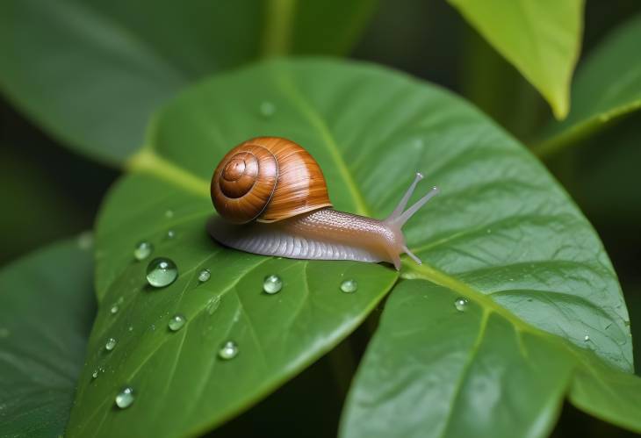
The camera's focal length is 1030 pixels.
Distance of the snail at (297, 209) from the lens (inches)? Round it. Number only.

8

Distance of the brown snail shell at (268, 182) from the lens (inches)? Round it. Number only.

8

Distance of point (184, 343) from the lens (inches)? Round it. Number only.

7

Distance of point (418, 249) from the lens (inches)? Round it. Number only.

8

